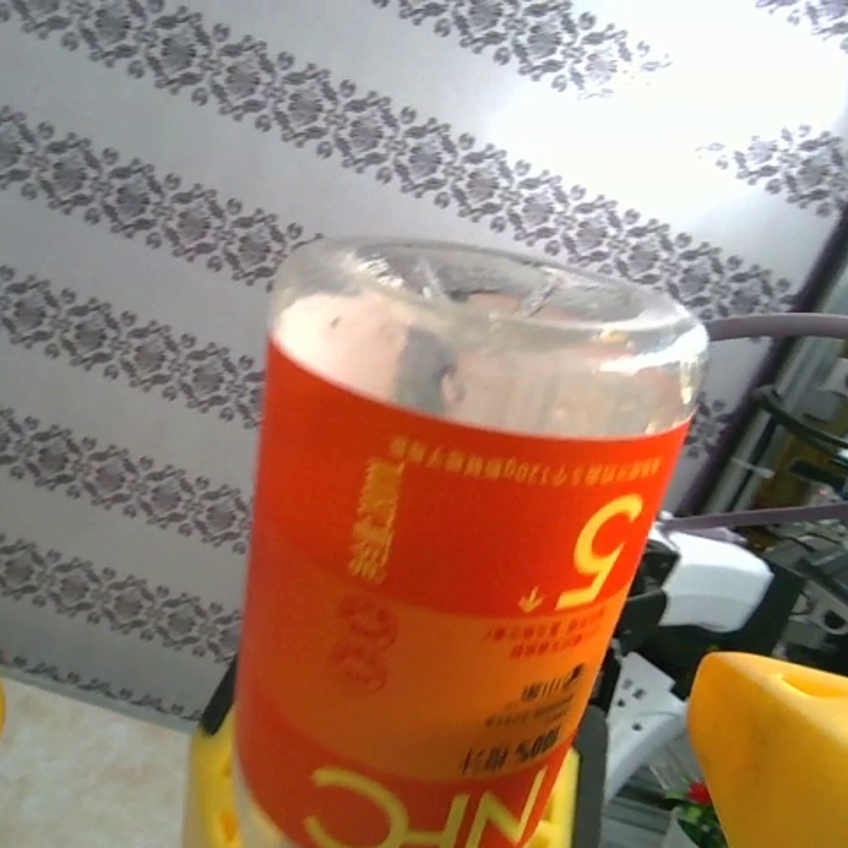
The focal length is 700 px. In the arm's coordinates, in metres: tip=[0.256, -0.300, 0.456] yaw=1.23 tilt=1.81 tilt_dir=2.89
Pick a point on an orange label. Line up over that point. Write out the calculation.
Orange label: at (444, 566)
Spot straight below the gripper: (341, 692)
Offset right in the image ≈ 0.003 m
Offset up in the image ≈ -0.011 m, ignoring height (the point only appears above the landing spot because of the viewpoint)
Image right, in the arm's axes = (cos(yaw), sin(yaw)) = (cos(1.23), sin(1.23)) = (0.334, 0.942)
Image up, in the arm's axes = (-sin(yaw), cos(yaw)) = (-0.942, 0.334)
Move = offset right × image right + offset up × image up = 0.003 × (0.334, 0.942) + (-0.011) × (-0.942, 0.334) = (0.011, -0.001) m
Target = tip + move = (0.256, -0.300) + (0.011, -0.001) = (0.267, -0.301) m
Length of the move = √(0.011² + (-0.001)²) = 0.011 m
Already lined up (within 0.02 m)? 0.011 < 0.02, so yes
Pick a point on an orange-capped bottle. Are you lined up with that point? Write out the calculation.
Orange-capped bottle: at (479, 410)
Spot straight below the gripper: (341, 692)
Offset right in the image ≈ -0.001 m
Offset up in the image ≈ -0.015 m, ignoring height (the point only appears above the landing spot because of the viewpoint)
Image right, in the arm's axes = (cos(yaw), sin(yaw)) = (cos(1.23), sin(1.23)) = (0.334, 0.942)
Image up, in the arm's axes = (-sin(yaw), cos(yaw)) = (-0.942, 0.334)
Move = offset right × image right + offset up × image up = -0.001 × (0.334, 0.942) + (-0.015) × (-0.942, 0.334) = (0.014, -0.006) m
Target = tip + move = (0.256, -0.300) + (0.014, -0.006) = (0.270, -0.306) m
Length of the move = √(0.014² + (-0.006)²) = 0.015 m
Lined up (within 0.02 m)? 0.015 < 0.02, so yes
